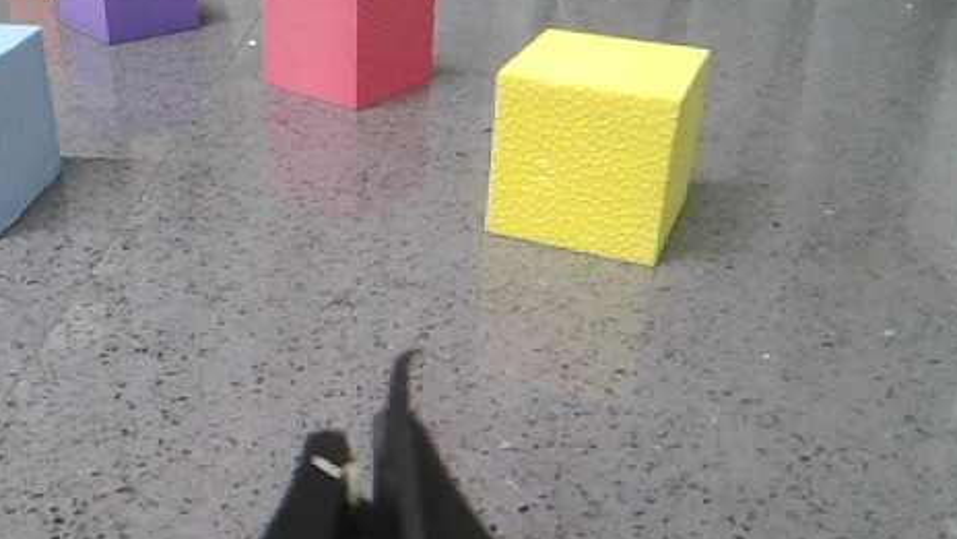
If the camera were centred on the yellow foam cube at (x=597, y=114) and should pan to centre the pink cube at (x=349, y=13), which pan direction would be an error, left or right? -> right
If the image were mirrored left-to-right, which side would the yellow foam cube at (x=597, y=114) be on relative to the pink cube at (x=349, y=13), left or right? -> left
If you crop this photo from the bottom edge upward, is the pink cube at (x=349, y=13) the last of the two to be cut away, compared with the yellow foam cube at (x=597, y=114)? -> yes
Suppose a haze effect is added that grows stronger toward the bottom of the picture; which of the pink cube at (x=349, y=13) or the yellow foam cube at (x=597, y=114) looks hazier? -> the yellow foam cube
